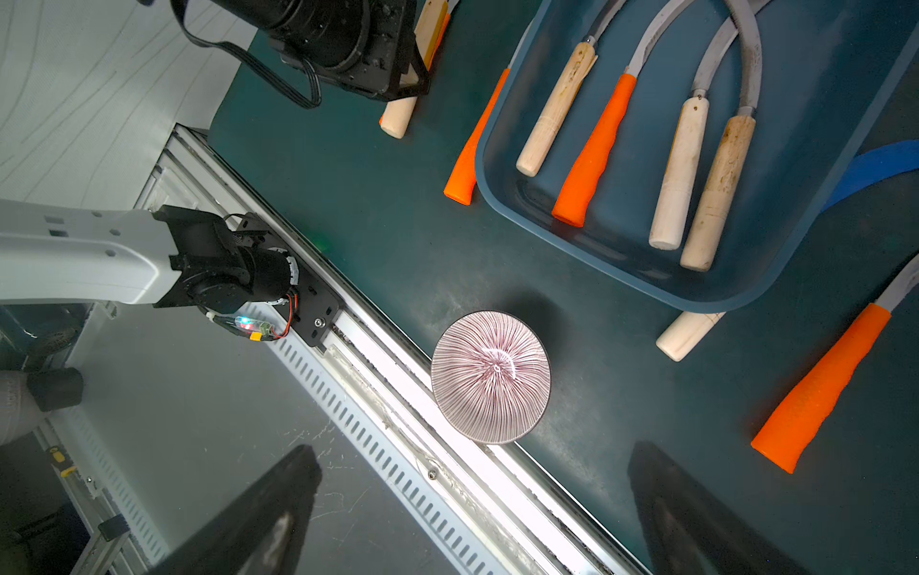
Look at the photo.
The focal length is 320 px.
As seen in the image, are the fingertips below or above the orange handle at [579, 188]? Below
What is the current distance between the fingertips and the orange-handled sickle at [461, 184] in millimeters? Approximately 295 millimetres
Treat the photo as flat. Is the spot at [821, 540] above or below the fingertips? Below
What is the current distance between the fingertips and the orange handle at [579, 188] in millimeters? Approximately 274 millimetres
